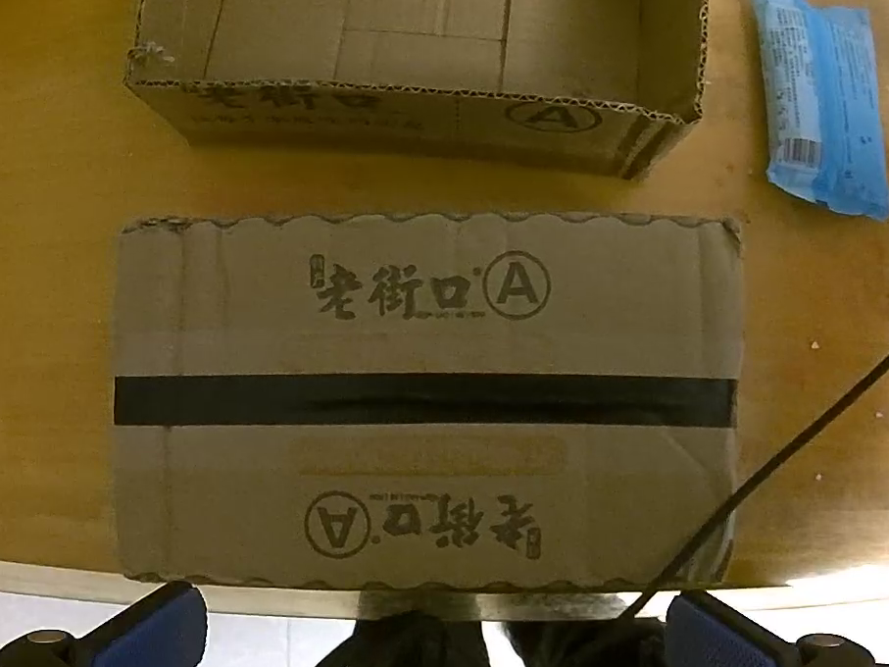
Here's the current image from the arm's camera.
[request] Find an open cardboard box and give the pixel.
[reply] (420,126)
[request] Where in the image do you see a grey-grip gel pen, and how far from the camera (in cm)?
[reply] I don't see the grey-grip gel pen anywhere in the frame.
